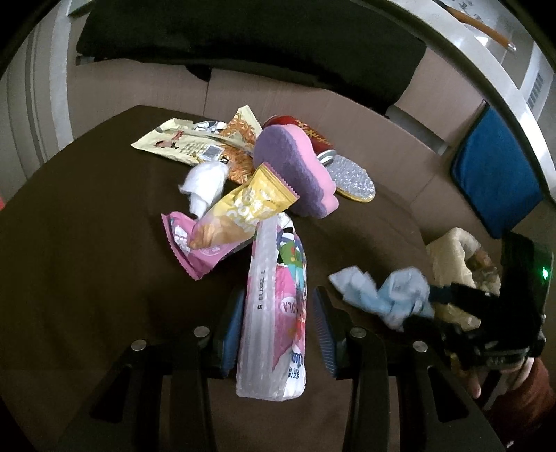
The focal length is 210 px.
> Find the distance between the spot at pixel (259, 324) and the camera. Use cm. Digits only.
9.7
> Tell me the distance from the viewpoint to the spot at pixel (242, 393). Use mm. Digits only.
80
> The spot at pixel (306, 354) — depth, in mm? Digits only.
139
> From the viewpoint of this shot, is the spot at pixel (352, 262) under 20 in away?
yes
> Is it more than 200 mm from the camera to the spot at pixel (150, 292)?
no
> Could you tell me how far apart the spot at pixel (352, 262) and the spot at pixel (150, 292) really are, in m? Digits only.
0.189
